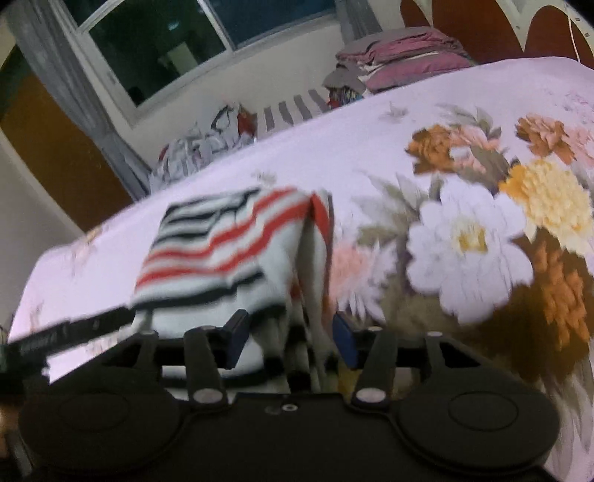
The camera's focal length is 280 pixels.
Is pixel (105,191) more remote from the camera than pixel (192,41)?
Yes.
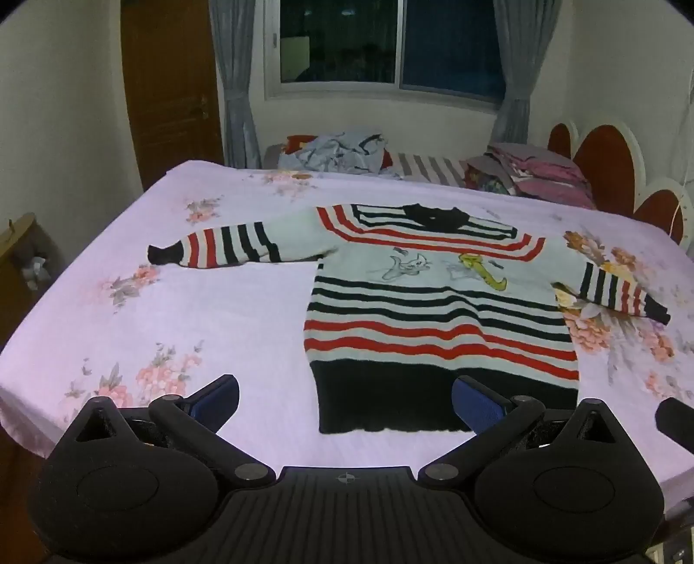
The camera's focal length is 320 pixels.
Is pixel (622,252) more remote from the camera than pixel (389,288)?
Yes.
